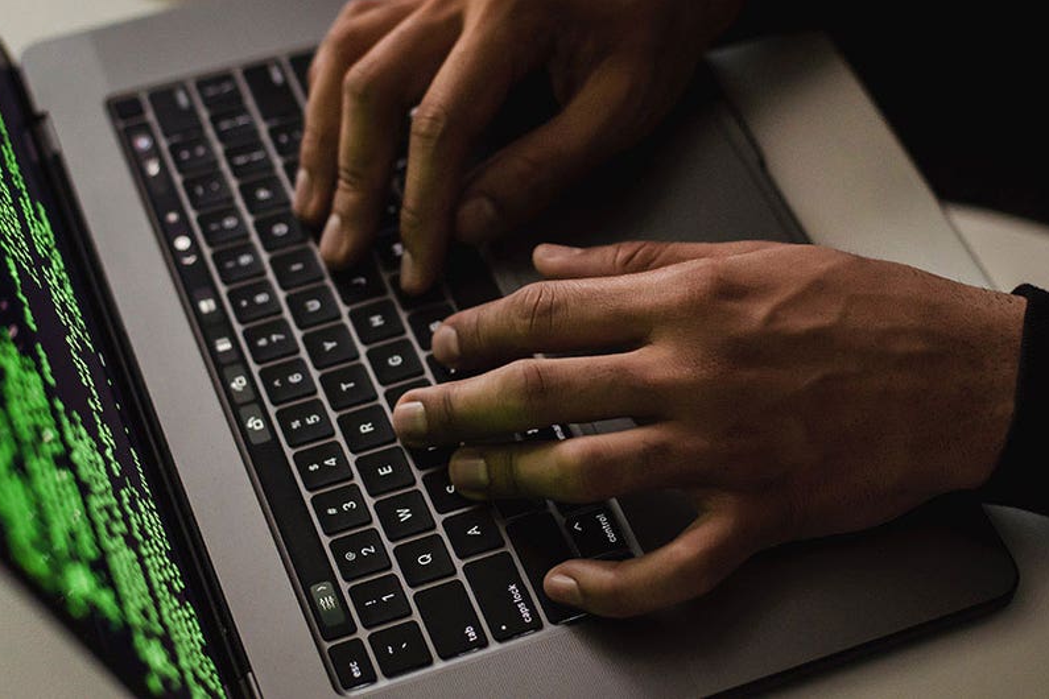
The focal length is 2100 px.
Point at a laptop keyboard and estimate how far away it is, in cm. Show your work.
Pixel: (341, 392)
Edge pixels: (174, 83), (479, 649)
Size in the image = sqrt((479 - 174)**2 + (649 - 83)**2) = 643 px
Actual size ~ 21.3 cm
Distance from the camera = focal length * actual size / size in the image = 2100 * 21.3 / 643 = 69.6 cm
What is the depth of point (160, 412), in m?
0.688
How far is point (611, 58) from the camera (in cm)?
76.9
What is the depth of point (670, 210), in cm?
75.7
